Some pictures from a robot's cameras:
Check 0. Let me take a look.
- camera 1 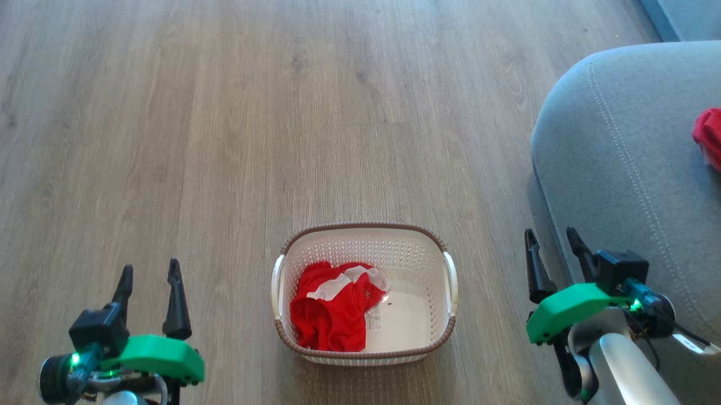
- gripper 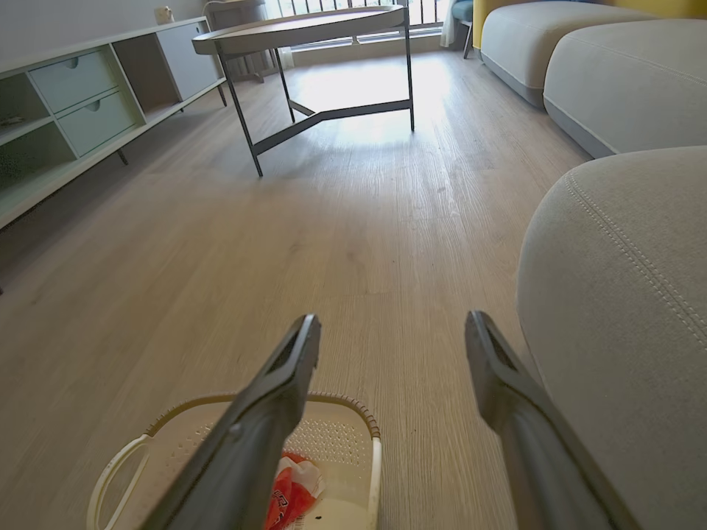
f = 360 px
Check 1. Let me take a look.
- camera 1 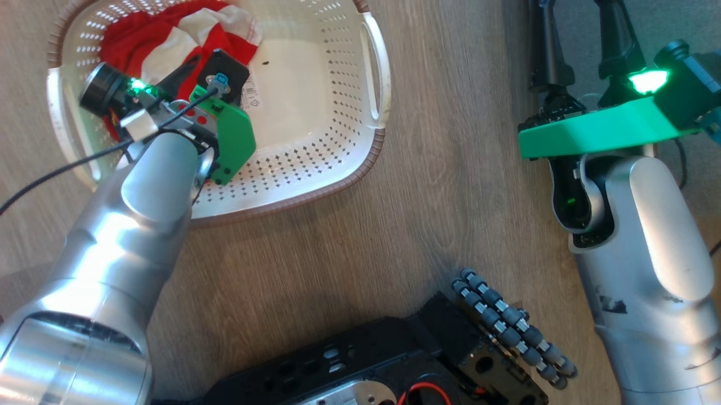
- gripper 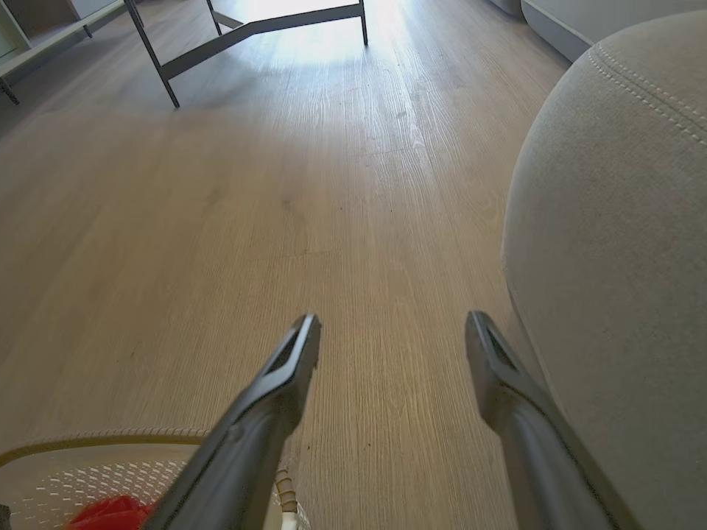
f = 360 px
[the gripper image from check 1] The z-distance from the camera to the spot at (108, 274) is 70cm.
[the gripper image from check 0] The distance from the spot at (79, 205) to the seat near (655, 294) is 191cm.
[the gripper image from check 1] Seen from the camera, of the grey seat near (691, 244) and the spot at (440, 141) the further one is the spot at (440, 141).
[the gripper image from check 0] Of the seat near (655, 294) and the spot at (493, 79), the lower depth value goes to the seat near (655, 294).
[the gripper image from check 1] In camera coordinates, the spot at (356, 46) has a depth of 132cm.
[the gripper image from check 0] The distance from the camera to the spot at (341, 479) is 46cm.
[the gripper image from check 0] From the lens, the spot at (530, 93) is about 152cm away.
